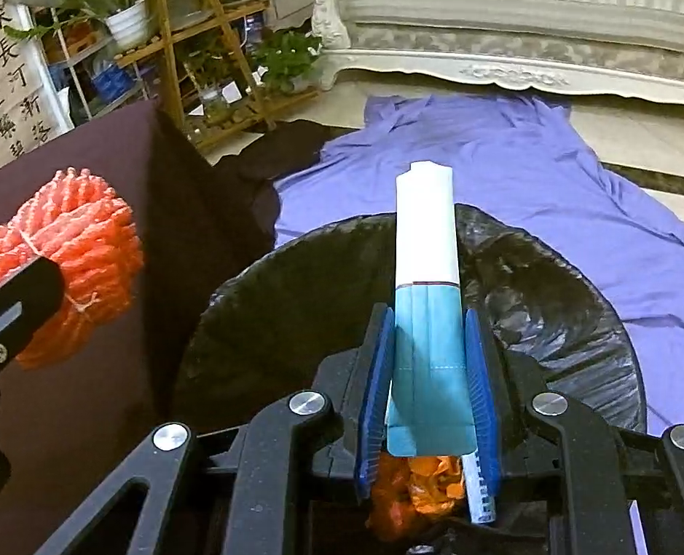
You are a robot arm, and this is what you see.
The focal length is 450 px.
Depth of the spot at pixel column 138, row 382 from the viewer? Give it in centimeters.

18.0 centimeters

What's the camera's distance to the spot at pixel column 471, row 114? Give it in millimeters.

1396 millimeters

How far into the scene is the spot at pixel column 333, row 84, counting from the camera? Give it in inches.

68.0 inches

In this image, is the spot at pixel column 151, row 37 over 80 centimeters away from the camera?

yep

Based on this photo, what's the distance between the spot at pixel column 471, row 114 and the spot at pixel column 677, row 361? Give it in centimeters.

104.8 centimeters

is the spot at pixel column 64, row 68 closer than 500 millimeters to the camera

nope

